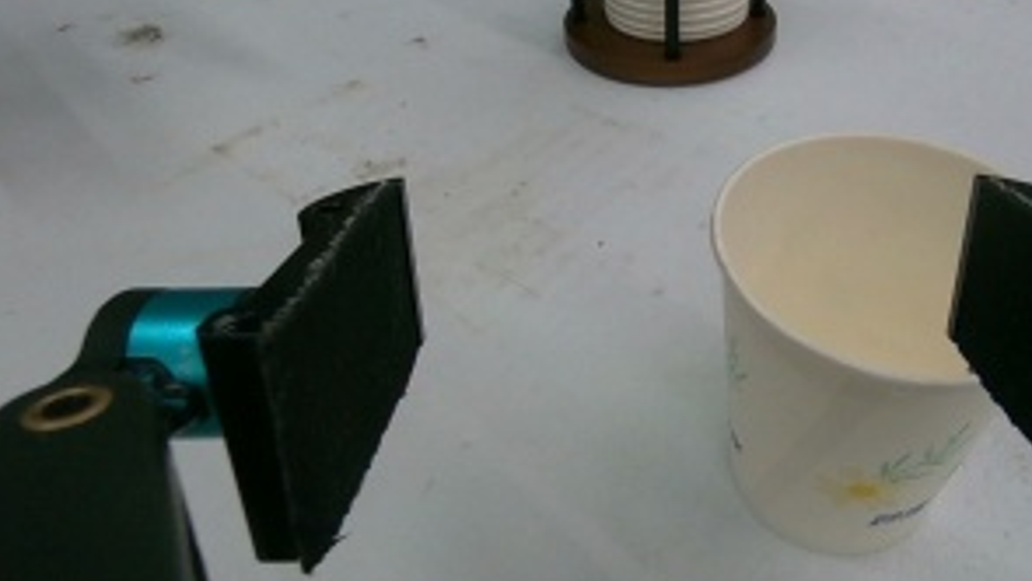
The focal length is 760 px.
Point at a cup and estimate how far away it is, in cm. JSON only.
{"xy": [858, 404], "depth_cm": 13.7}
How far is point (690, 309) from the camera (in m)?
0.248
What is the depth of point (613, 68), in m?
0.357
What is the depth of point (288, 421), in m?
0.068
